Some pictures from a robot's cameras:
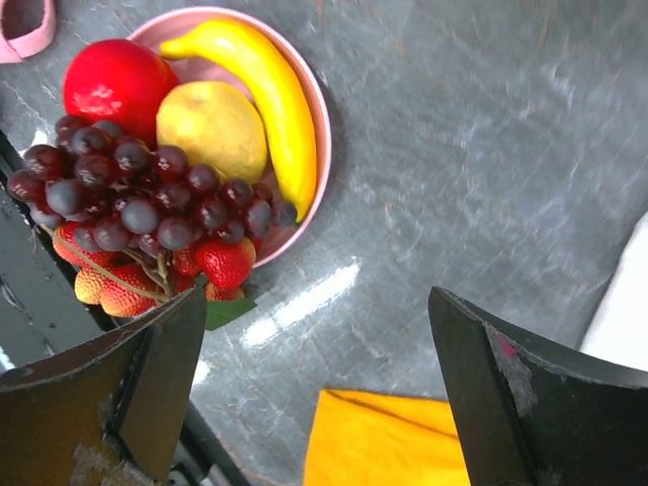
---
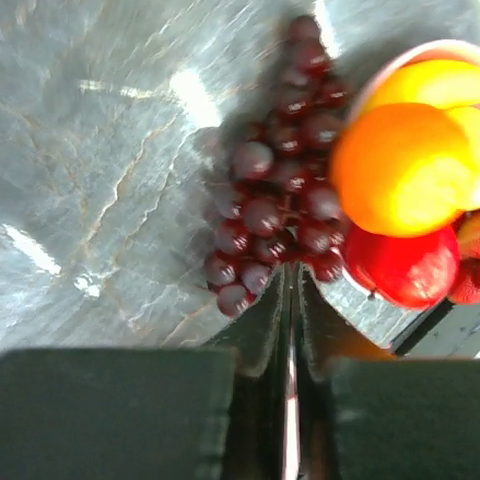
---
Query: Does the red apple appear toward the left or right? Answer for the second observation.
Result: Right
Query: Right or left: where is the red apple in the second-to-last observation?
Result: Left
